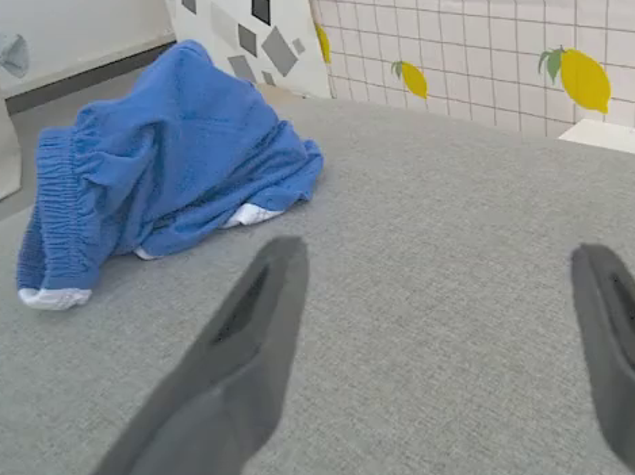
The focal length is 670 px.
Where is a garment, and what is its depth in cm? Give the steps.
Position in the image: (155, 169)
Opposite edges: (30, 218), (273, 108)
Size in pixels = sqrt((273 - 30)**2 + (218 - 108)**2) = 267 px
Real size ~ 13.7 cm
Distance from the camera = focal length * real size / size in pixels = 670 * 13.7 / 267 = 34.4 cm
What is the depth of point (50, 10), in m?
1.751
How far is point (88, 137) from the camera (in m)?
0.337
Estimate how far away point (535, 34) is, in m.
0.988
